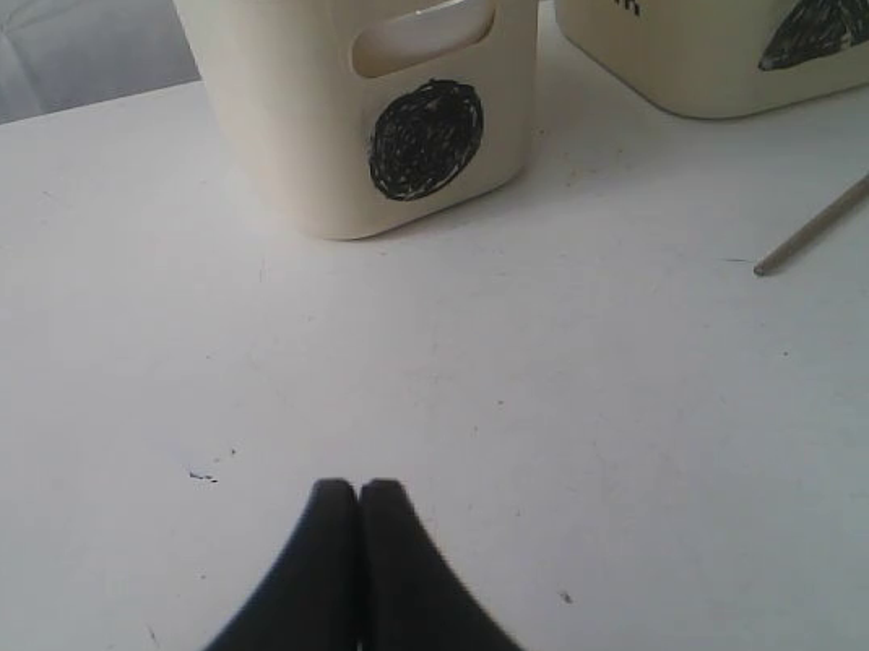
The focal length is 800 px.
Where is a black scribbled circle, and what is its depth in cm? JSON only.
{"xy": [426, 140], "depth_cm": 43.2}
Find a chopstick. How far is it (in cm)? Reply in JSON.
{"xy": [830, 215], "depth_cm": 41.1}
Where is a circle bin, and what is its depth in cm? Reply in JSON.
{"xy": [361, 140], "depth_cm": 41.7}
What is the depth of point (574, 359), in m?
0.362
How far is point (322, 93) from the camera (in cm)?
39.2
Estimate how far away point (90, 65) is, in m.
0.738
